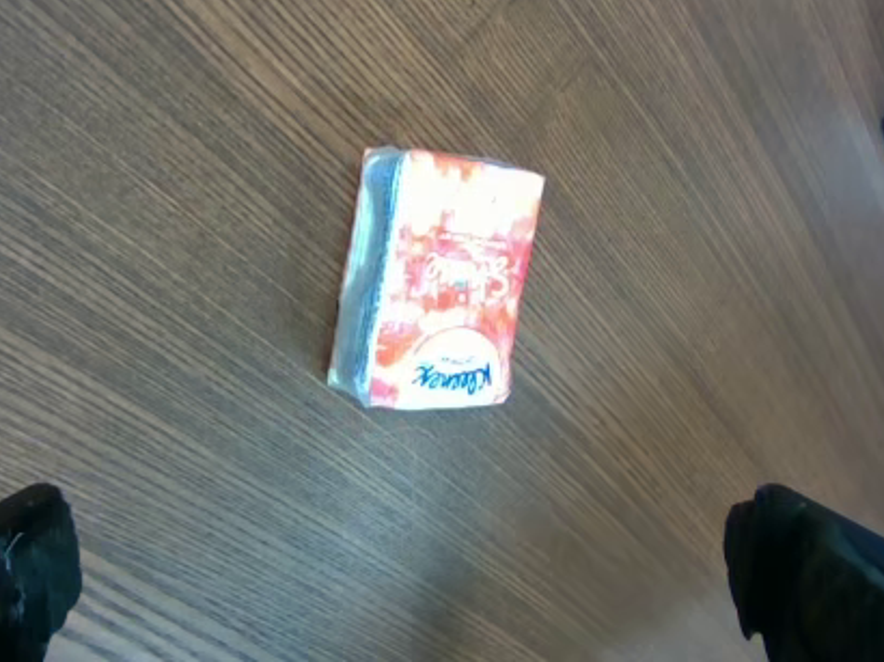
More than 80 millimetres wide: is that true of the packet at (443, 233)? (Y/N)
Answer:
N
